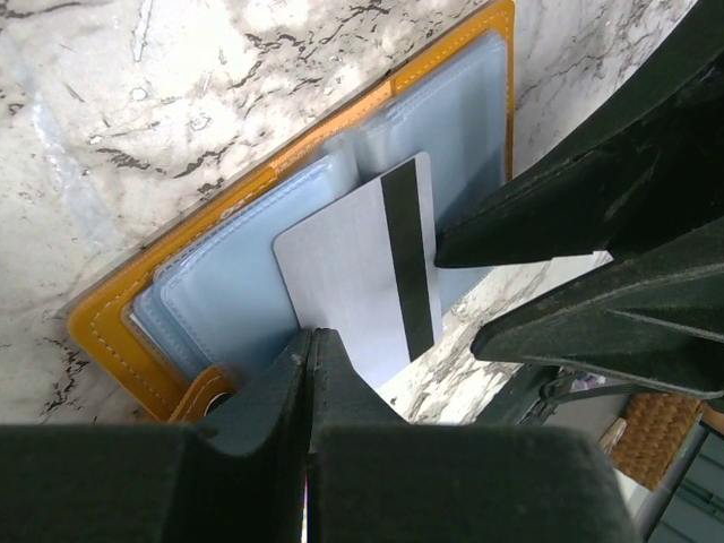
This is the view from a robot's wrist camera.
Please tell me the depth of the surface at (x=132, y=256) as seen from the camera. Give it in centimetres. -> 10.4 centimetres
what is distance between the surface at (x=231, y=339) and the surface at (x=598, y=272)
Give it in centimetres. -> 9.8 centimetres
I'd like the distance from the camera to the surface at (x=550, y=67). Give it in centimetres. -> 20.3 centimetres
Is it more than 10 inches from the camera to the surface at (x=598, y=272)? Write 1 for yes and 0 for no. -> 0
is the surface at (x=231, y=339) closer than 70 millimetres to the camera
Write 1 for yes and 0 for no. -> 0
